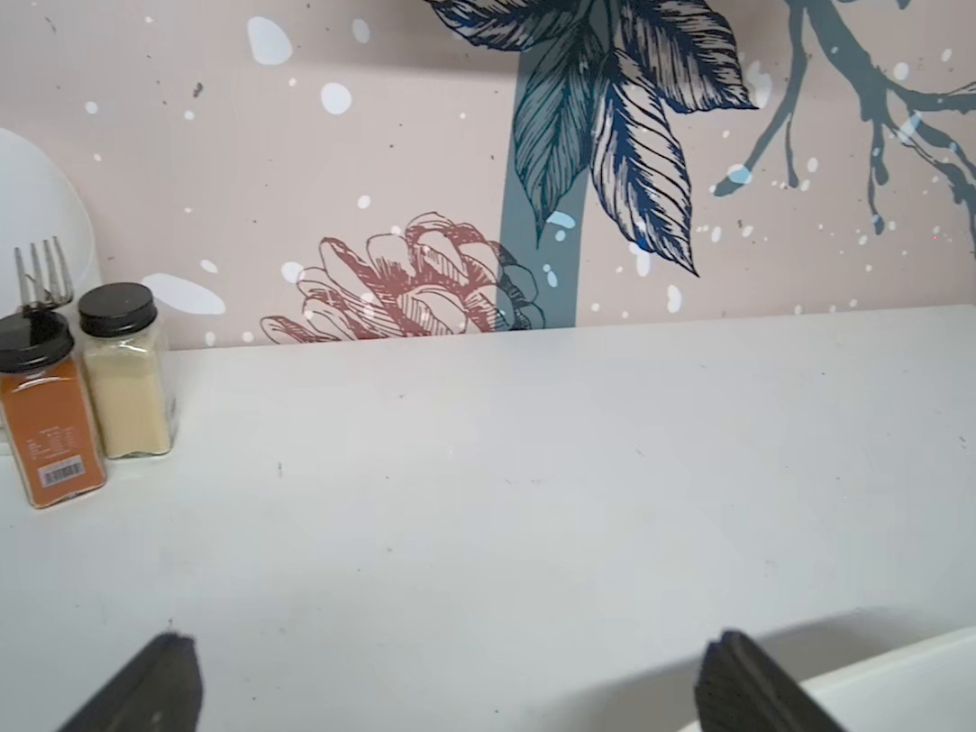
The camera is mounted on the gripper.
> need to line up on the box located at 909,672, how much each way
A) left: 21 centimeters; up: 18 centimeters
B) right: 21 centimeters; up: 18 centimeters
C) right: 21 centimeters; down: 18 centimeters
D) left: 21 centimeters; down: 18 centimeters
C) right: 21 centimeters; down: 18 centimeters
> How much more must the gripper move forward for its fingers to be level with the box located at 909,672?
A) 6 centimeters
B) 12 centimeters
C) 21 centimeters
B) 12 centimeters
